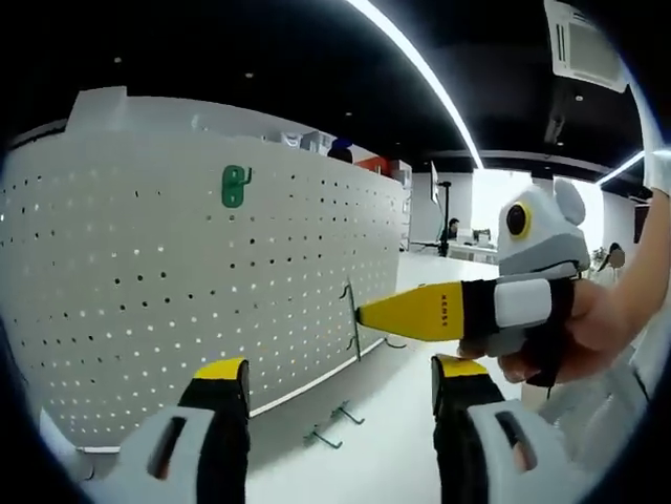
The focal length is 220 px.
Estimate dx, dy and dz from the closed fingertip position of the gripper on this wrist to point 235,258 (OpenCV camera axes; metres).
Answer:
(-0.108, -0.048, 0.097)

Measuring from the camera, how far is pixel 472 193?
4.561m

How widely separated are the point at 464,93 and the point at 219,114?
324.0cm

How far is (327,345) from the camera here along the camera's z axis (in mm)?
359

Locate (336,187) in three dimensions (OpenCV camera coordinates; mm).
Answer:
(-3, -102, 317)

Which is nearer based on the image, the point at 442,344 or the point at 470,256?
the point at 442,344

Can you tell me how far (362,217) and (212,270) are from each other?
0.255 m

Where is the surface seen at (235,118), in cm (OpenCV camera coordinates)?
(-127.1, -171.0, 214.0)

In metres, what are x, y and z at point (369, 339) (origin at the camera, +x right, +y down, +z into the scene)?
(0.069, 0.183, 0.462)

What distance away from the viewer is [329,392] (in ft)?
1.084

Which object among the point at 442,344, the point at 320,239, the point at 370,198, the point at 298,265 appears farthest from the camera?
the point at 442,344

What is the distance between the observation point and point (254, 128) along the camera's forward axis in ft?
7.734

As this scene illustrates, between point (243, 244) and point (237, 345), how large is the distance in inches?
4.84

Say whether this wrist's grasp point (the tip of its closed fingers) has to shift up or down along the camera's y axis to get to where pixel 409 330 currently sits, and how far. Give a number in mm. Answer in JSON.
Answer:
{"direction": "up", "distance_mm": 17}

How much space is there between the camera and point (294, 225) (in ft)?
0.897

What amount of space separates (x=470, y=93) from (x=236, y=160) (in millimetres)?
3443

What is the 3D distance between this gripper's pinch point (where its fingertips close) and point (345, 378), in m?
0.302

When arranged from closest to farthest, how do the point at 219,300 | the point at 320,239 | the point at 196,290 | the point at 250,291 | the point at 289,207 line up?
the point at 196,290 < the point at 219,300 < the point at 250,291 < the point at 289,207 < the point at 320,239

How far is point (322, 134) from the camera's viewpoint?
2744 mm

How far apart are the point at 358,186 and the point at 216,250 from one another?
244 mm

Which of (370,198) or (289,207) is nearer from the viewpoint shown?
(289,207)

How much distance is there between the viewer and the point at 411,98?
2.454 meters

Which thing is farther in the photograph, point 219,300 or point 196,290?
point 219,300

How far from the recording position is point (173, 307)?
0.567 ft

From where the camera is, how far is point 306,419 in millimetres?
265

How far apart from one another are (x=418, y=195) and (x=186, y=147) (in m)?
5.661

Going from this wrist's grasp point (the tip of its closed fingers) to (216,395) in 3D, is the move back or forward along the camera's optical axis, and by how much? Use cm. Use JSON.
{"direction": "back", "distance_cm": 5.6}
